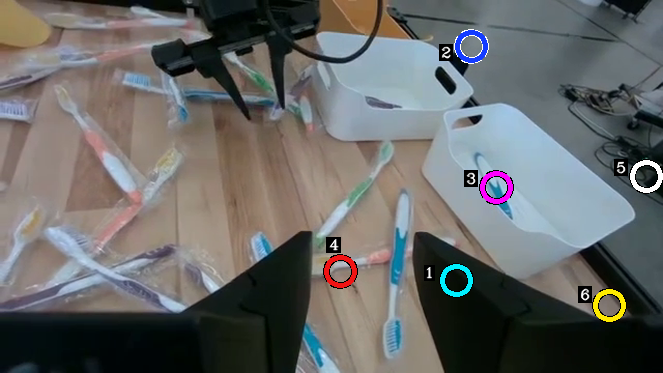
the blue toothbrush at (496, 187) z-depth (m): 0.431
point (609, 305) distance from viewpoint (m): 0.364
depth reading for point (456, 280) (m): 0.076
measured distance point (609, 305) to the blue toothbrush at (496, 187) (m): 0.172
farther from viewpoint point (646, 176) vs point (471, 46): point (471, 46)
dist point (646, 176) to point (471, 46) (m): 1.747
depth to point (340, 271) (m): 0.313
